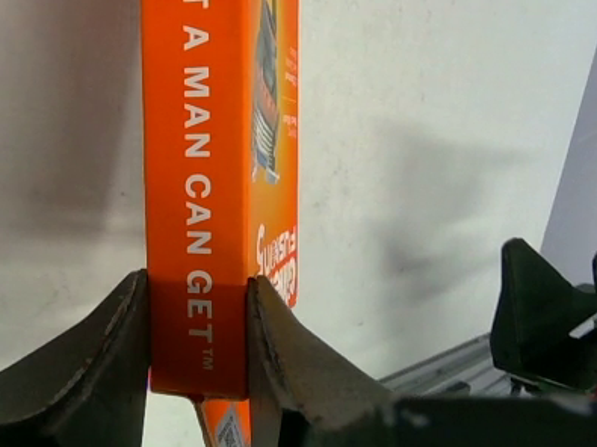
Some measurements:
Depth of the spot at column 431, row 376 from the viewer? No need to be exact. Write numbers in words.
twenty-three inches
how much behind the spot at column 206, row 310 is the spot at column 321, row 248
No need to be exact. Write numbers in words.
nine inches
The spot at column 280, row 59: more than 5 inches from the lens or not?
yes
